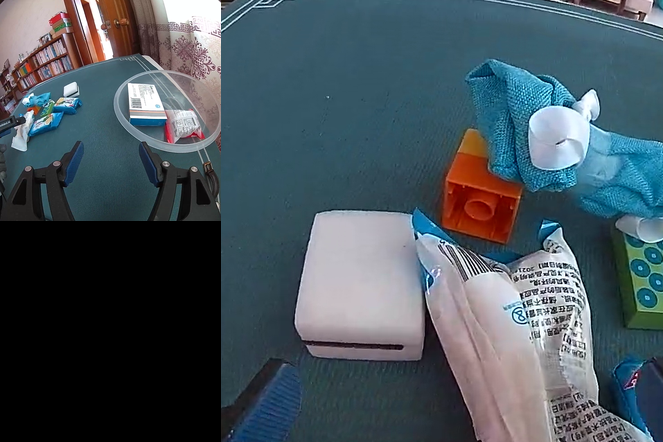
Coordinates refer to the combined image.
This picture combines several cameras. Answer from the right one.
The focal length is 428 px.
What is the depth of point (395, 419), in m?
0.142
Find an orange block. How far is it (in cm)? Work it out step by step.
Position in the image: (479, 196)
Endpoints: (445, 175), (521, 196)
Size in pixels = √((521 − 445)² + (196 − 175)²) = 79 px
Real size ≈ 3.2 cm
Depth = focal length × real size ÷ size in pixels = 428 × 3.2 ÷ 79 = 17.3 cm
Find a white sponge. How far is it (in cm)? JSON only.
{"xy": [362, 287], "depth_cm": 14.3}
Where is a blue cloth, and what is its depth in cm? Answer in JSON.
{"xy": [646, 175], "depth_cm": 17.9}
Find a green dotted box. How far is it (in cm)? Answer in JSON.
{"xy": [652, 283], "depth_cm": 17.3}
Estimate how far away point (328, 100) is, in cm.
25.7
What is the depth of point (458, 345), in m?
0.128
